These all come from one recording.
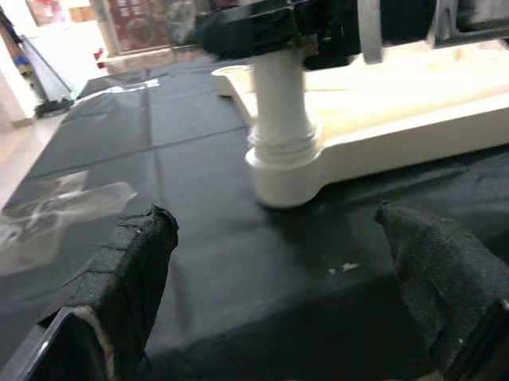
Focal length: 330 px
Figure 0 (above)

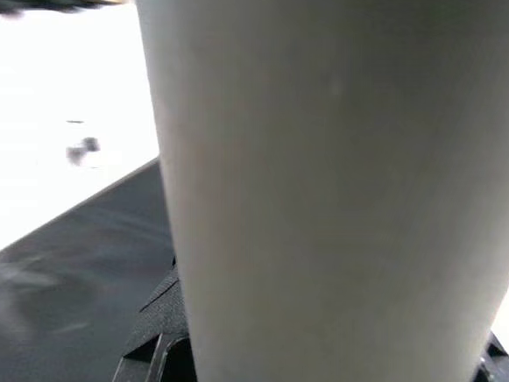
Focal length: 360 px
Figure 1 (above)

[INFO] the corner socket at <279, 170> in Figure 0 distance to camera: 8 inches
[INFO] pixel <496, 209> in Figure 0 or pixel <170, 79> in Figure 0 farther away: pixel <170, 79> in Figure 0
